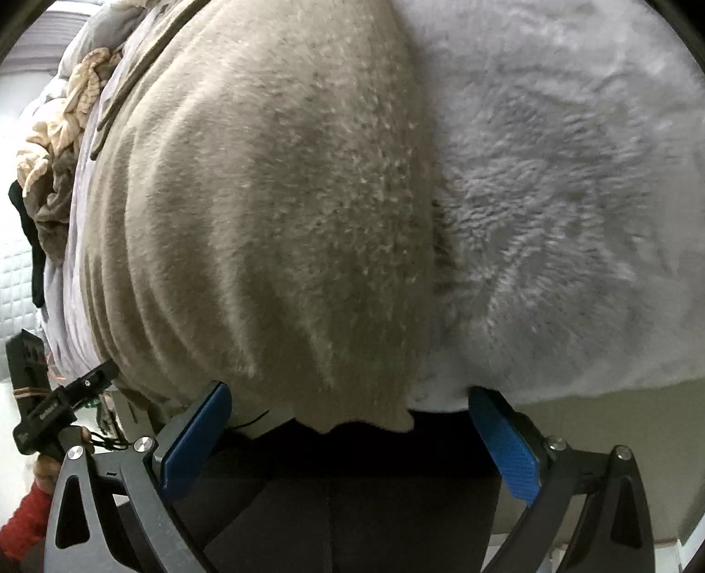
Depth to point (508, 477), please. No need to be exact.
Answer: around 66 mm
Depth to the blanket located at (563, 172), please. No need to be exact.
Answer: around 51 mm
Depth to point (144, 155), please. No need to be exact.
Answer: around 101 mm
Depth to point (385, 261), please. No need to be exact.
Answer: around 73 mm
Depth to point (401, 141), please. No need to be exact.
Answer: around 62 mm
